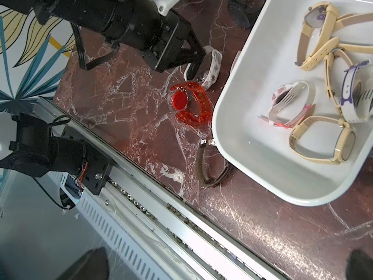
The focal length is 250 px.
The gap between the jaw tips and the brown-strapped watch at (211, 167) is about 271 millimeters.
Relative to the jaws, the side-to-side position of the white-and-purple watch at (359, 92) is 140 millimeters to the right.
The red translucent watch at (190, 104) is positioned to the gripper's left.
